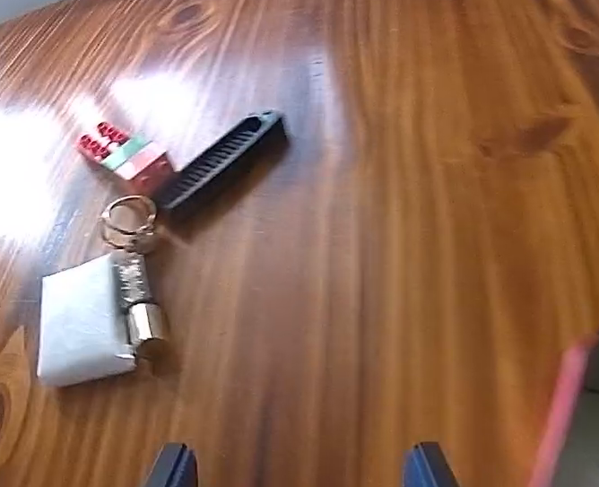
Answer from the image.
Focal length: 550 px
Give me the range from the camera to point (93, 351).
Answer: approx. 26.4cm
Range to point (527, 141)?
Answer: approx. 32.4cm
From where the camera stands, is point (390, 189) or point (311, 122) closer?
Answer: point (390, 189)
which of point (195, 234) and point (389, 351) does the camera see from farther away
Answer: point (195, 234)
